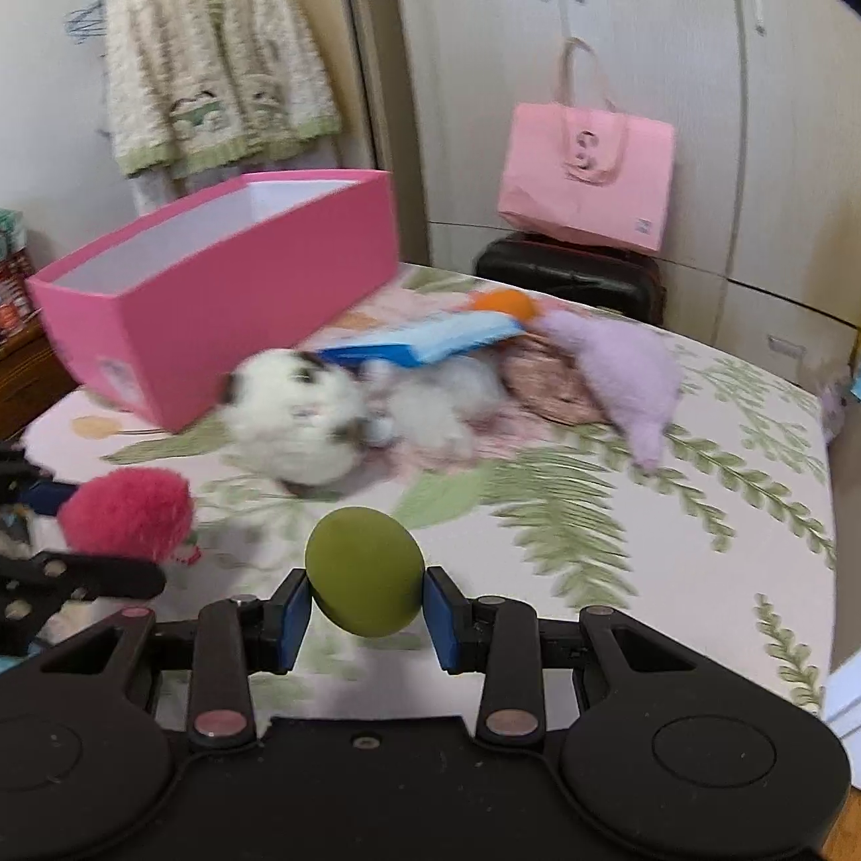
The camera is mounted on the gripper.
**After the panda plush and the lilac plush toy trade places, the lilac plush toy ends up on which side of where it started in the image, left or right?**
Left

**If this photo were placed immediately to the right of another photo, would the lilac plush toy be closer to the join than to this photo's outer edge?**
No

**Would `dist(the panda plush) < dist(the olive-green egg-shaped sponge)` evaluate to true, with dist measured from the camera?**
No

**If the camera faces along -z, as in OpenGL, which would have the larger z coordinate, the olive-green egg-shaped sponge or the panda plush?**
The olive-green egg-shaped sponge

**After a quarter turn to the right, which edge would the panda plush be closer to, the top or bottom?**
Top

